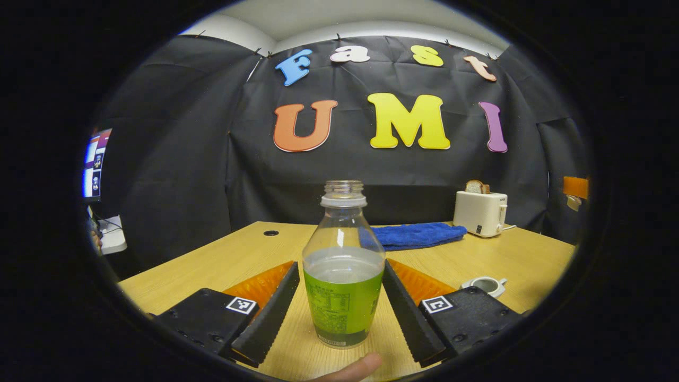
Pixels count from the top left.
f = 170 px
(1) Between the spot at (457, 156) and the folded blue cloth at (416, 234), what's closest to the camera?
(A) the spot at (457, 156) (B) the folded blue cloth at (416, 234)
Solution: B
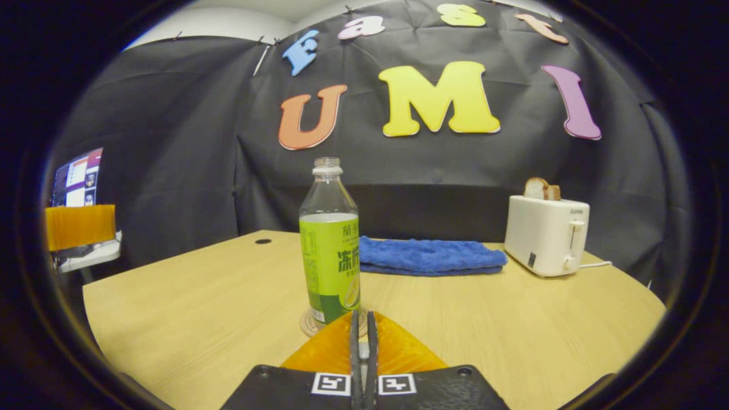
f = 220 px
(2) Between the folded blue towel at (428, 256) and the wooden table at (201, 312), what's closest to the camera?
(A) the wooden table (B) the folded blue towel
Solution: A
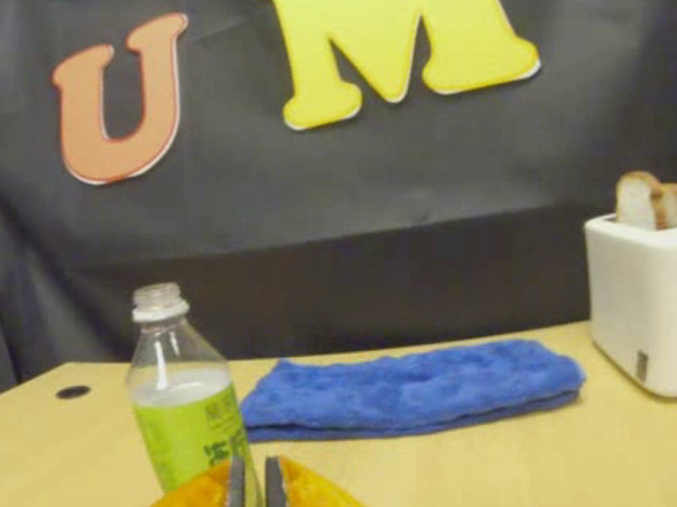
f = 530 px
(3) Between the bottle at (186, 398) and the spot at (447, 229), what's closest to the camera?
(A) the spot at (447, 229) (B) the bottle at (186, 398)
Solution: B
